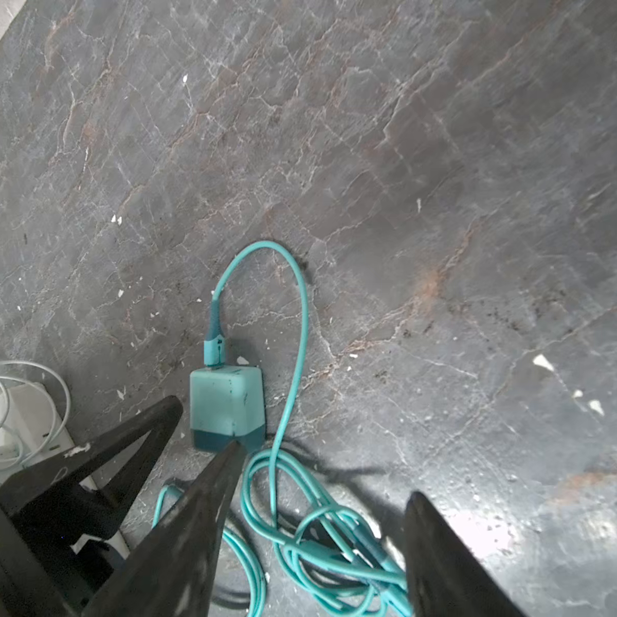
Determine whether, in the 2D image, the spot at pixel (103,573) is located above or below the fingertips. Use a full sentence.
The spot at pixel (103,573) appears below the fingertips in the 2D image.

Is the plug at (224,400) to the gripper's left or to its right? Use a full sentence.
The lateral correction needed for the plug at (224,400) is to the left.

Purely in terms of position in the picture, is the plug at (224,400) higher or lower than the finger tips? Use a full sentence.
The plug at (224,400) is higher in the picture.

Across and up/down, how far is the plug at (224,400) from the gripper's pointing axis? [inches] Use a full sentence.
The sideways and vertical offset from the gripper's axis to the plug at (224,400) is 1.8 inches to the left and 1.7 inches down.

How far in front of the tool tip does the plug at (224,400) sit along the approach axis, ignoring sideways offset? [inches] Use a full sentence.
For the fingertips to be even with the plug at (224,400), the arm must advance 3.6 inches.

